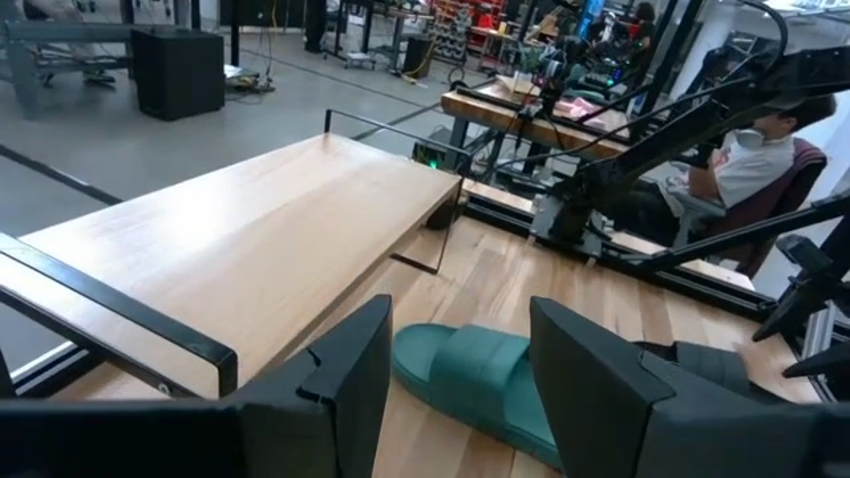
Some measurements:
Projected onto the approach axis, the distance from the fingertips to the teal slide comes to 248mm.
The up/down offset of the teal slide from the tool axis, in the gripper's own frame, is 195mm down.
